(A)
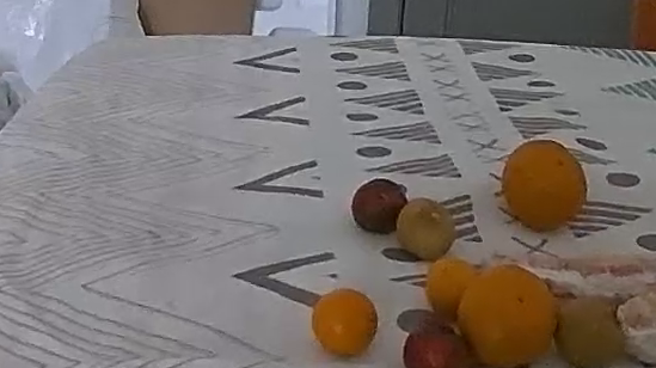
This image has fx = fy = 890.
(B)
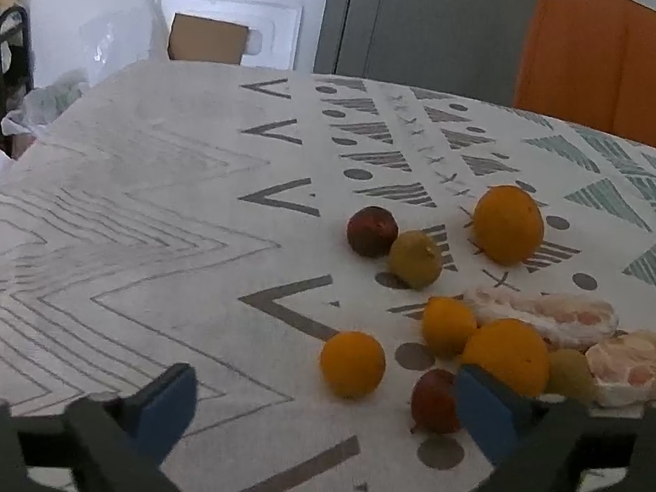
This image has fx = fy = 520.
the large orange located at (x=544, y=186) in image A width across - 42 mm.
